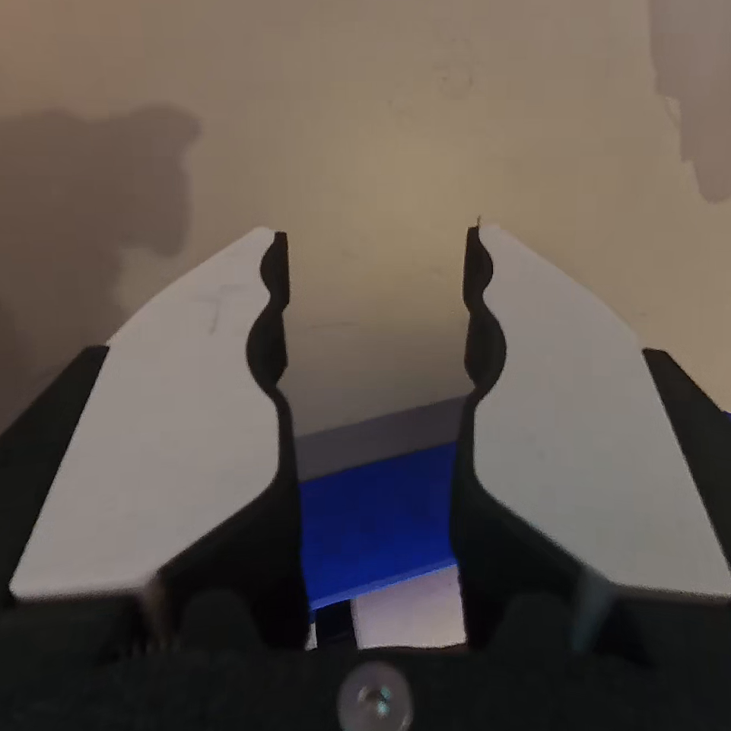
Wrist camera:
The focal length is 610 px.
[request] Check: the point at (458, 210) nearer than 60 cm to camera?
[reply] Yes.
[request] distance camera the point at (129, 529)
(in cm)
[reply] 7.0 cm.
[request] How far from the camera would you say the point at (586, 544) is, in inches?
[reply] 2.7 in.
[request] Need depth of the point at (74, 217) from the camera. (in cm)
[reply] 27.0 cm.
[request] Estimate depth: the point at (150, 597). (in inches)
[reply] 2.6 in.
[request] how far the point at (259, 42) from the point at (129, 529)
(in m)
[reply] 0.251 m.
